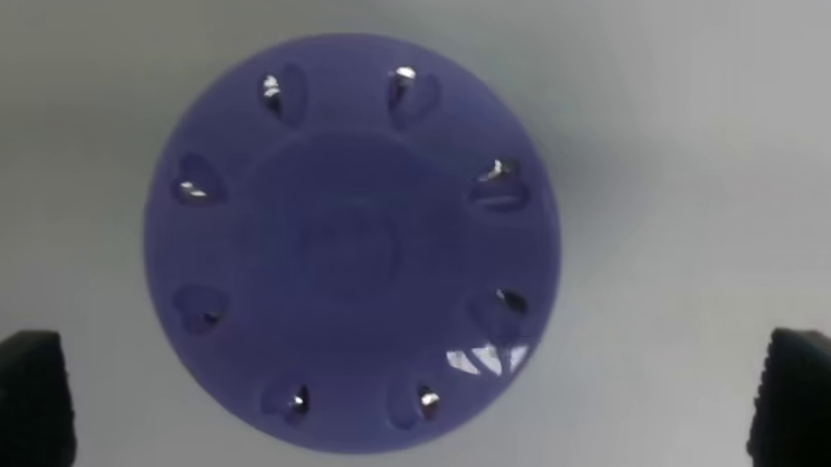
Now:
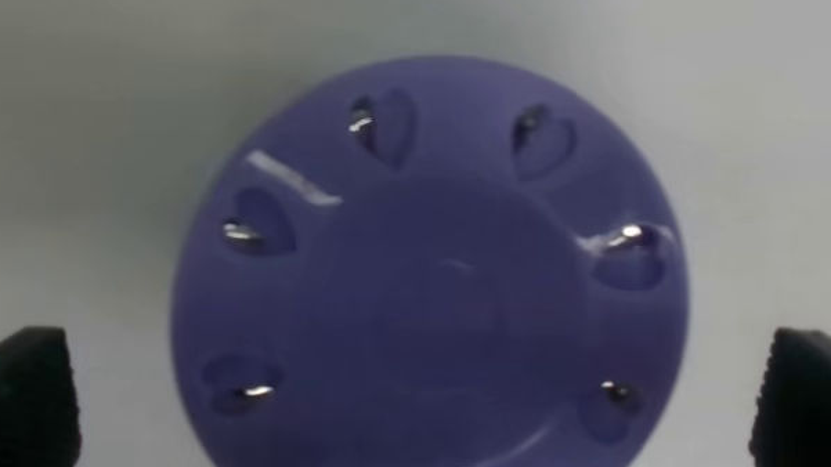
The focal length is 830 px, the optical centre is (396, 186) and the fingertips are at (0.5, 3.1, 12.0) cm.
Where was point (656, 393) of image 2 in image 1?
[539, 296]
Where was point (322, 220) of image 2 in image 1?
[245, 174]
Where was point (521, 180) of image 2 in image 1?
[398, 129]
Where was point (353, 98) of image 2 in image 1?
[258, 75]
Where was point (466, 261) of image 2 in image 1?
[359, 198]
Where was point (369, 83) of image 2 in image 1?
[270, 61]
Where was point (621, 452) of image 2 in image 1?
[517, 349]
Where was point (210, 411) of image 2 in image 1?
[182, 331]
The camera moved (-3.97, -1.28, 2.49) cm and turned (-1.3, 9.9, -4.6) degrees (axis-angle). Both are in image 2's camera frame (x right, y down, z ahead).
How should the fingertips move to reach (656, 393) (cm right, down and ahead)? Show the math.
Same point in image 1: (539, 296)
Lens distortion: small
Corrected for the turn = (539, 296) rotated by (1.3, -9.9, 4.6) degrees = (386, 281)
Disparity in x = 386 − 656 = -270 px
Pixels from centre = 386 − 396 = -10 px
Depth = (focal length × move right − pixels from centre × move ahead) / disparity = (830 × (-3.97) − (-10) × 2.49) / (-270) = (-3295.1 − (-24.9)) / (-270) = -3270.2 / (-270) = 12.1 cm
Right of the camera = (x − centre x) × depth / focal length = (656 − 396) × 12.1 / 830 = 3.8 cm
Down from the camera = (y − centre y) × depth / focal length = (393 − 186) × 12.1 / 830 = 3.0 cm
From the fingertips = (right, down, depth) − fingertips = (3.8, 3.0, 12.1) − (0.5, 3.1, 12.0) = (3.3, -0.1, 0.1) cm
Would closing now pinch that exact spot? maybe
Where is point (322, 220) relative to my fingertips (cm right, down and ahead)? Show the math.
Same point in image 1: (245, 174)
Lens distortion: small
Corrected for the turn = (245, 174) rotated by (1.3, -9.9, 4.6) degrees = (93, 135)
Disparity in x = 93 − 322 = -229 px
Pixels from centre = 93 − 396 = -303 px
Depth = (focal length × move right − pixels from centre × move ahead) / disparity = (830 × (-3.97) − (-303) × 2.49) / (-229) = (-3295.1 − (-754.47)) / (-229) = -2540.63 / (-229) = 11.1 cm
Right of the camera = (x − centre x) × depth / focal length = (322 − 396) × 11.1 / 830 = -1.0 cm
Down from the camera = (y − centre y) × depth / focal length = (220 − 186) × 11.1 / 830 = 0.5 cm
From the fingertips = (right, down, depth) − fingertips = (-1.0, 0.5, 11.1) − (0.5, 3.1, 12.0) = (-1.5, -2.6, -0.9) cm
Would closing now pinch that exact spot? no
